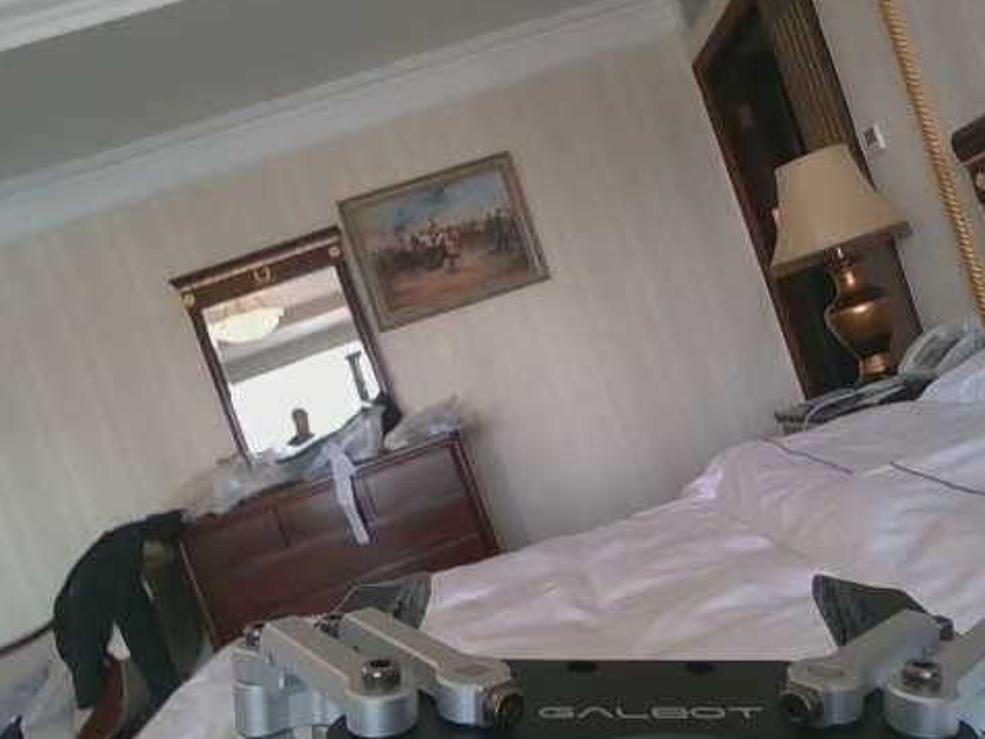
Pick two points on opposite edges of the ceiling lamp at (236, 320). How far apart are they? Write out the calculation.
Real size ~ 28.1 cm
Endpoints: (213, 320), (279, 320)
Size in pixels = 279 - 213 = 66 px
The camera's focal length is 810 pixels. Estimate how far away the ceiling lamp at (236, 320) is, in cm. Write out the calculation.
Depth = focal length * real size / size in pixels = 810 * 28.1 / 66 = 344.9 cm
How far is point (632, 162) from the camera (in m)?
3.771
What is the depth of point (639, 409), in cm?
377.3
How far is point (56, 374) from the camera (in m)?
3.468
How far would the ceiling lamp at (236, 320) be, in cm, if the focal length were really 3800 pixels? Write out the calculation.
Depth = focal length * real size / size in pixels = 3800 * 28.1 / 66 = 1617.9 cm
